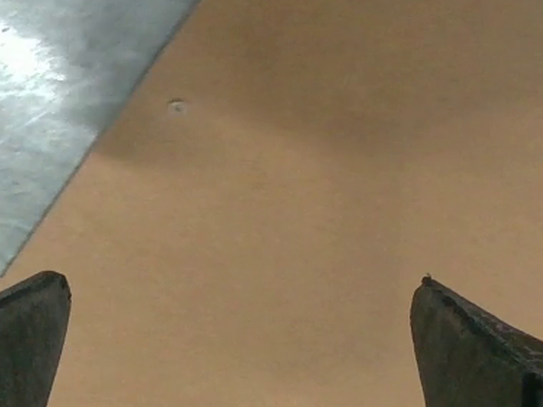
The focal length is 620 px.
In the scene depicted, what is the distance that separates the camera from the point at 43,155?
18.1 centimetres

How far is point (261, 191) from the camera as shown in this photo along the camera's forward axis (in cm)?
19.5

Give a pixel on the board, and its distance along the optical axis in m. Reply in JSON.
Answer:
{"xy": [373, 154], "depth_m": 0.192}

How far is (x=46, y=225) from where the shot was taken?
19.3cm

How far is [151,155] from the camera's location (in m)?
0.184

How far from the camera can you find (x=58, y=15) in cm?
16.0

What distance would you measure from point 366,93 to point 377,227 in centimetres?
4.9

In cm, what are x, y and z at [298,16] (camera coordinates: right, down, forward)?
(0.7, -5.0, 16.6)

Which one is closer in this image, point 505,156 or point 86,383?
point 505,156

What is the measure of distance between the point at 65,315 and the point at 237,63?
8.0 cm

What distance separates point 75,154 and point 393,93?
95 mm

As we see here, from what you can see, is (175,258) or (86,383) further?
(86,383)

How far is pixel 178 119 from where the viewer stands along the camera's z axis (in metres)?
0.178

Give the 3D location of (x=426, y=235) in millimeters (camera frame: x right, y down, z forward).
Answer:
(53, 11, 212)

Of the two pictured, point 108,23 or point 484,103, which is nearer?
point 108,23

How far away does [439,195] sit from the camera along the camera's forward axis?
0.203 metres

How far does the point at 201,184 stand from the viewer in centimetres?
19.1
